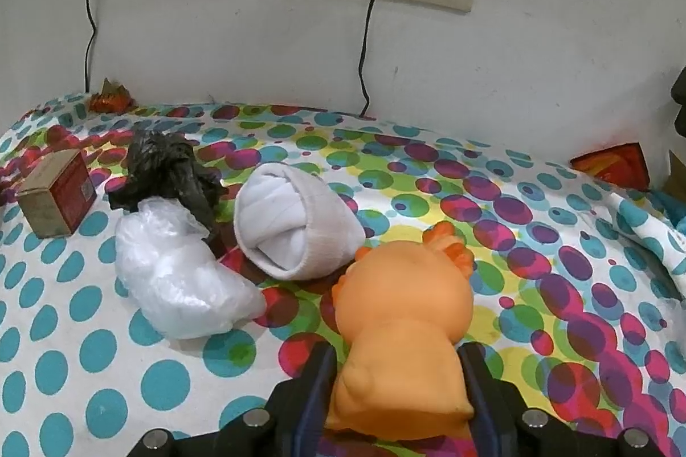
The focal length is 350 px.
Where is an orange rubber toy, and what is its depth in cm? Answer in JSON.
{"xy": [405, 297], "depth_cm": 11.0}
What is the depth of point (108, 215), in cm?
17.9
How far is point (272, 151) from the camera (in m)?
0.248
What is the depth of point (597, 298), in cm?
18.8
